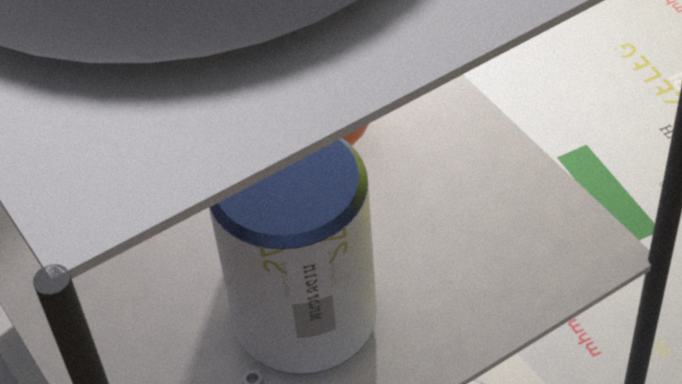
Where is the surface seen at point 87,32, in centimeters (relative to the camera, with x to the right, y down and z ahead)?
(-9.4, -5.9, 48.8)

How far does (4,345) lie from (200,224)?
0.956 feet

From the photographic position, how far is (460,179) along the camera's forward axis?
73.6 centimetres

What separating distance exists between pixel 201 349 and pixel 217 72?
0.734 ft

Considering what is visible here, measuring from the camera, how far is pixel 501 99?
1.085 meters

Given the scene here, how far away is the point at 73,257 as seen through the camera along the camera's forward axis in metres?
0.435

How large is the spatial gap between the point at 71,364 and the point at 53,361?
0.733 feet

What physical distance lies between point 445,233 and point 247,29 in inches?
10.23

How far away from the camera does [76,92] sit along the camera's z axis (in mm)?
486

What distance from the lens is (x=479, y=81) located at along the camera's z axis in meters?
1.100

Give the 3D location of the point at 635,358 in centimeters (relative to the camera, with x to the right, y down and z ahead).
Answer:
(17.0, 9.6, 75.5)

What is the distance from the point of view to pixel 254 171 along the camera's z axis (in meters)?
0.455

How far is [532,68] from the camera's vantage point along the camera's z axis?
110.6cm

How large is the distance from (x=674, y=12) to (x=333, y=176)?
0.636 meters

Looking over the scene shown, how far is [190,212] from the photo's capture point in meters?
0.449

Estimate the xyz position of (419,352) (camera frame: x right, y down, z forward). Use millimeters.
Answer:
(39, 81, 663)

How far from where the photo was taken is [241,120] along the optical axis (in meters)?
0.471
